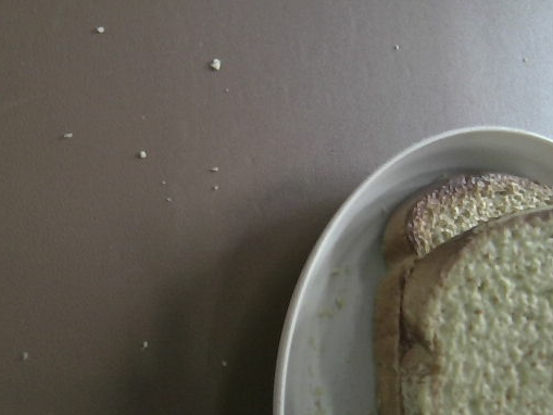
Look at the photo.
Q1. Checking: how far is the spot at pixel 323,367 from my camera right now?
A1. 6.9 in.

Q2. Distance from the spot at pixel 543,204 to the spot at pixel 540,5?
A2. 4.6 in.

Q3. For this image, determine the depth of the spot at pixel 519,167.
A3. 8.2 in.

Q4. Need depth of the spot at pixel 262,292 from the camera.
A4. 6.9 in.

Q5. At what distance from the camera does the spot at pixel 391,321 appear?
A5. 6.9 in.

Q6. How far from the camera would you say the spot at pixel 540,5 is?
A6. 10.3 in.

